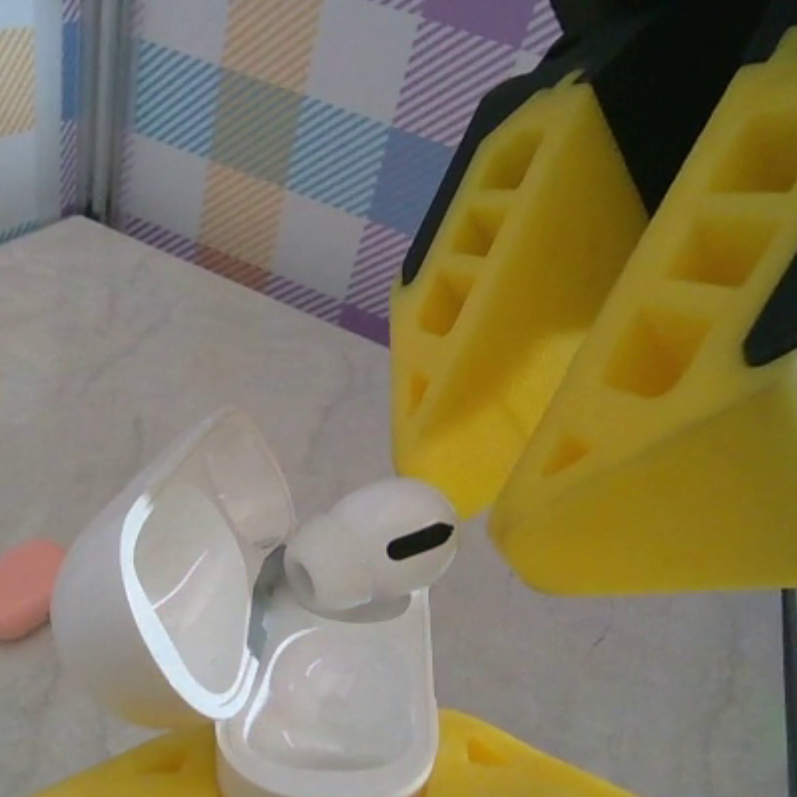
Query: With x growing to the right, is centre_x minus the lid's x less than zero?
a. no
b. yes
Result: a
Query: Which would a tape measure from the camera show a smaller reading for, the white earbud at (385, 544) or the lid?
a. the white earbud
b. the lid
Result: b
Query: A point one quarter of the way from the white earbud at (385, 544) toward the lid lies on which side of the white earbud at (385, 544), left or right?
a. right
b. left
Result: b
Query: In a depth map where nearer surfaces are rendered brighter, which of the white earbud at (385, 544) or the lid would appear darker?
a. the white earbud
b. the lid
Result: a
